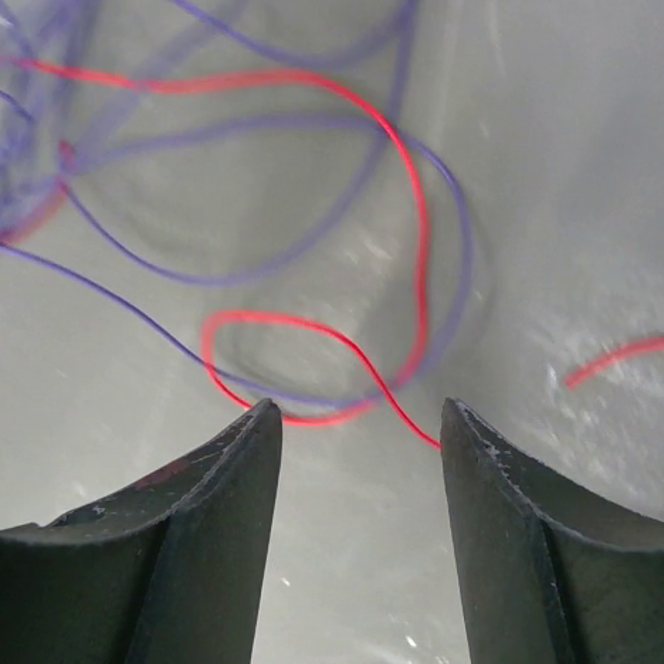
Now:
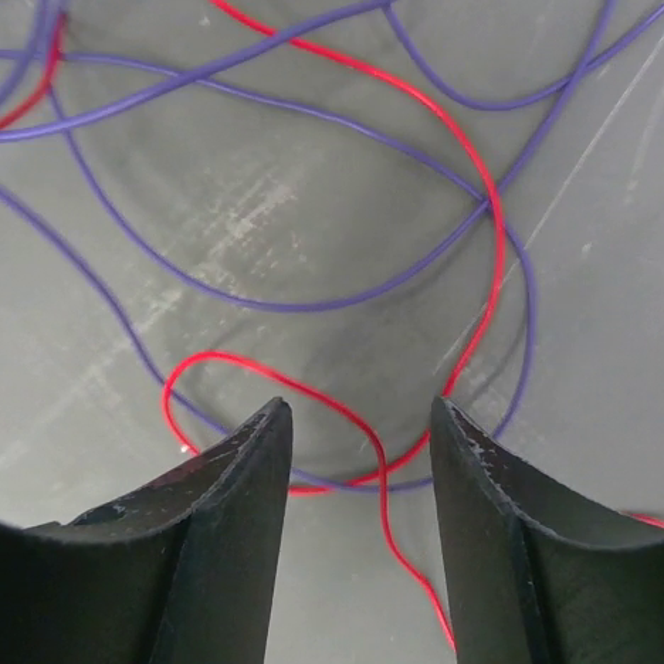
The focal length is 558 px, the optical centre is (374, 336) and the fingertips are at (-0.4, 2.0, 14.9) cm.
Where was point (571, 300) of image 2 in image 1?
[491, 175]
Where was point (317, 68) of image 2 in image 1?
[223, 96]
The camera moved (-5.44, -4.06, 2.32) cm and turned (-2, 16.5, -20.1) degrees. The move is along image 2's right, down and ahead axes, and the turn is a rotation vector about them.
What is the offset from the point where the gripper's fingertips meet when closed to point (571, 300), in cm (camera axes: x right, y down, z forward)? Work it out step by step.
Match in image 1: (491, 175)
Lens distortion: small
With the camera's turn undone = (491, 175) rotated by (2, -16.5, 20.1) degrees = (382, 181)
Parallax in x = 382 - 571 = -189 px
Pixels from centre = 382 - 374 = 8 px
Depth = (focal length * move right - pixels from centre * move ahead) / parallax = (558 * (-5.44) - 8 * 2.32) / (-189) = (-3035.52 - 18.56) / (-189) = -3054.08 / (-189) = 16.2 cm
Right of the camera = (x - centre x) * depth / focal length = (571 - 374) * 16.2 / 558 = 5.7 cm
Down from the camera = (y - centre y) * depth / focal length = (300 - 336) * 16.2 / 558 = -1.0 cm
From the fingertips = (right, down, depth) - fingertips = (5.7, -1.0, 16.2) - (-0.4, 2.0, 14.9) = (6.1, -3.0, 1.3) cm
If I closed now, would that point be between the fingertips? no
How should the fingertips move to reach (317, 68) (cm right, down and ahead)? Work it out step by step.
Match in image 1: (223, 96)
Lens distortion: small
With the camera's turn undone = (223, 96) rotated by (2, -16.5, 20.1) degrees = (143, -27)
Parallax in x = 143 - 317 = -174 px
Pixels from centre = 143 - 374 = -231 px
Depth = (focal length * move right - pixels from centre * move ahead) / parallax = (558 * (-5.44) - (-231) * 2.32) / (-174) = (-3035.52 - (-535.92)) / (-174) = -2499.6 / (-174) = 14.4 cm
Right of the camera = (x - centre x) * depth / focal length = (317 - 374) * 14.4 / 558 = -1.5 cm
Down from the camera = (y - centre y) * depth / focal length = (68 - 336) * 14.4 / 558 = -6.9 cm
From the fingertips = (right, down, depth) - fingertips = (-1.5, -6.9, 14.4) - (-0.4, 2.0, 14.9) = (-1.1, -8.9, -0.5) cm
If I closed now, would that point be between the fingertips? no
